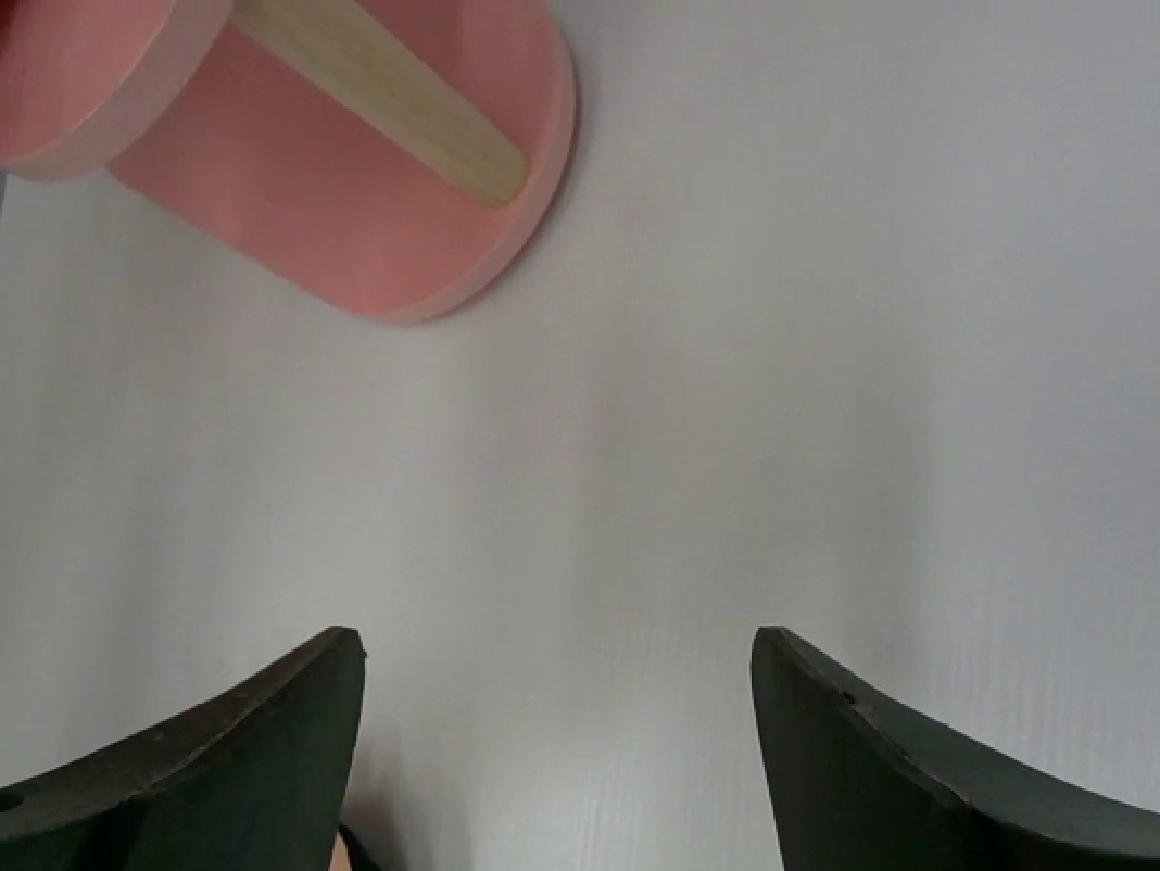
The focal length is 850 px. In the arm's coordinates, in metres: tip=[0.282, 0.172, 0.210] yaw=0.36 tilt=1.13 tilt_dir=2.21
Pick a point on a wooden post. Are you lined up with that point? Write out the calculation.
Wooden post: at (339, 48)
Spot straight below the gripper: (825, 666)
Error right in the picture ≈ -0.117 m
Error up in the picture ≈ 0.203 m
Picture right, in the arm's axes = (cos(yaw), sin(yaw)) = (cos(0.36), sin(0.36)) = (0.936, 0.352)
Picture up, in the arm's axes = (-sin(yaw), cos(yaw)) = (-0.352, 0.936)
Move = error right × picture right + error up × picture up = -0.117 × (0.936, 0.352) + 0.203 × (-0.352, 0.936) = (-0.181, 0.149) m
New position = tip + move = (0.282, 0.172) + (-0.181, 0.149) = (0.101, 0.321) m
Length of the move = √((-0.181)² + 0.149²) = 0.234 m
Lined up (within 0.02 m)? 0.234 ≥ 0.02, so no
